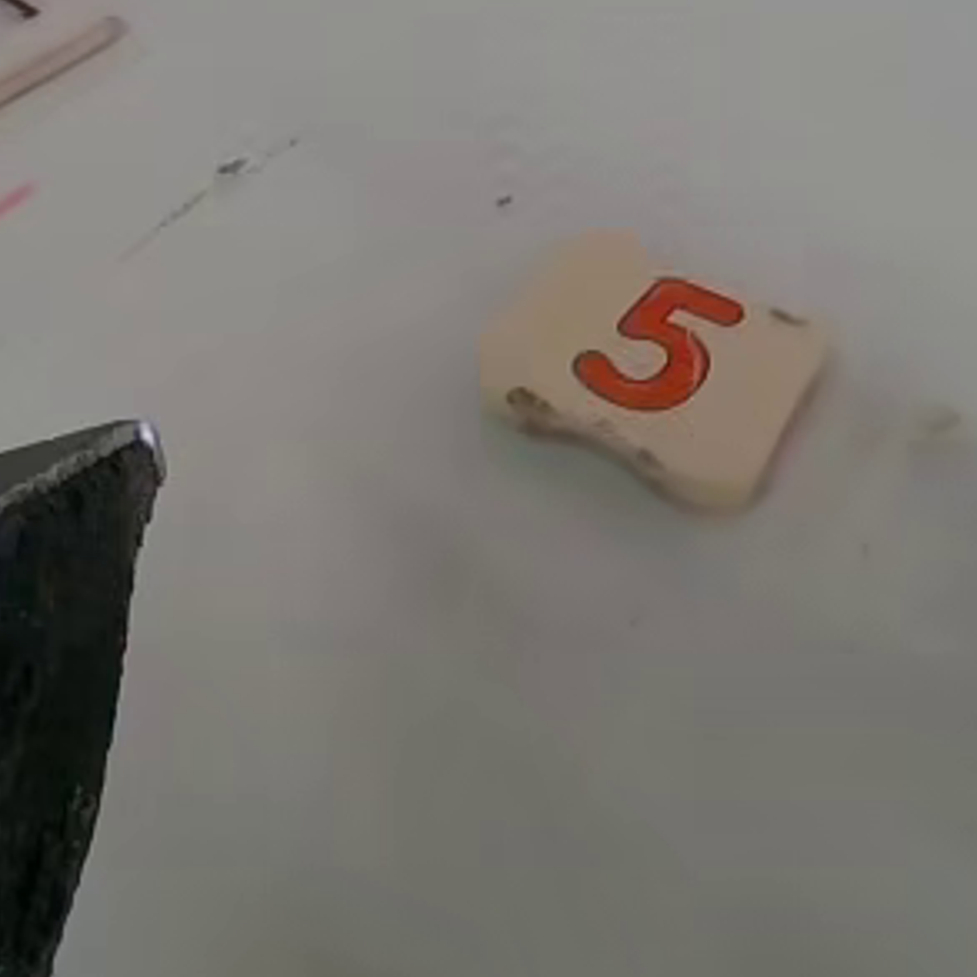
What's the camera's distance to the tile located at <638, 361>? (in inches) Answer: That's 5.9 inches.
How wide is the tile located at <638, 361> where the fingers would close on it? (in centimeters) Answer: Just about 3.5 centimeters.
